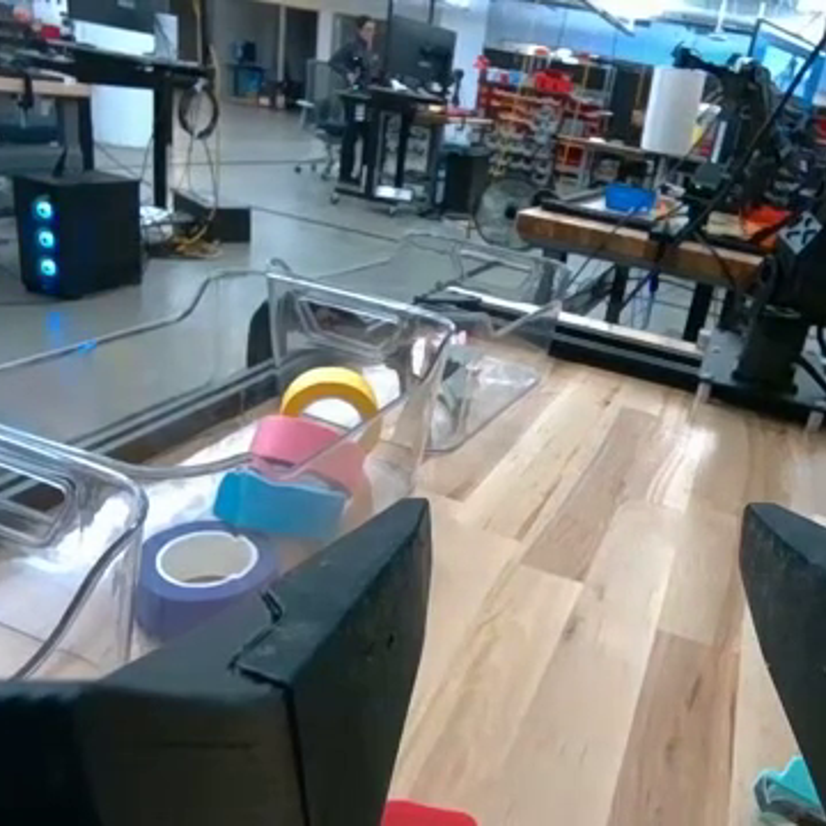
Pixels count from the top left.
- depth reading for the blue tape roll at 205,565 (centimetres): 33.1
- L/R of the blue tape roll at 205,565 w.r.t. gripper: left
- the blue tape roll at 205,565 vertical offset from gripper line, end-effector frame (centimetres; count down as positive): +11.9
